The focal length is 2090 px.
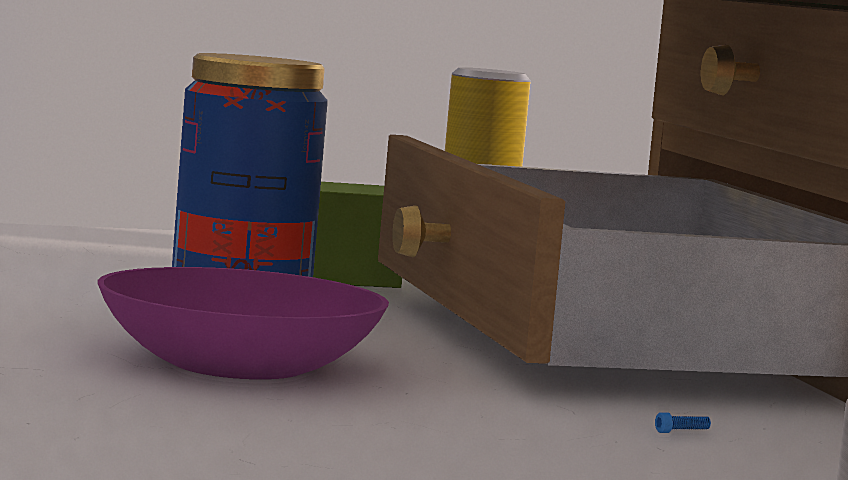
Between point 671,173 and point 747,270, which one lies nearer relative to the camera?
point 747,270

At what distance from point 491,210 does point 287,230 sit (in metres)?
0.156

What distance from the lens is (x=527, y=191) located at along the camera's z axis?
99.5 centimetres

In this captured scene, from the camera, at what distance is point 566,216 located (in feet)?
4.223

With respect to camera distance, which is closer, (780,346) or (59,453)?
(59,453)

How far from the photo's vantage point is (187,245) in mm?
1162

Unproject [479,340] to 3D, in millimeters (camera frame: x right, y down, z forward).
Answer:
(30, 55, 1137)

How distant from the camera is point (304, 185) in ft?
3.809

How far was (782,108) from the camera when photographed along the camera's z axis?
111.6 centimetres

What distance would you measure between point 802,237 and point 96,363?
414 millimetres

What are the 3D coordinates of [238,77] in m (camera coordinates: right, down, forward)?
(-0.101, -0.089, 1.141)

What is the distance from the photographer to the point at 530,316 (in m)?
0.978

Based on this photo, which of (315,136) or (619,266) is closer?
(619,266)

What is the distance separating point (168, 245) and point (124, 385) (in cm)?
45.9

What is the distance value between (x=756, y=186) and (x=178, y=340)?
51.0cm

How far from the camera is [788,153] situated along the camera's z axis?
110.7cm

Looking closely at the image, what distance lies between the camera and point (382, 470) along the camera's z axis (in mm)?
824

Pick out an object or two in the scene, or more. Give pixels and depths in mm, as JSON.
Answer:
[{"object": "jar", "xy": [250, 164], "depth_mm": 1143}, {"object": "bowl", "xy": [237, 334], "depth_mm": 941}]
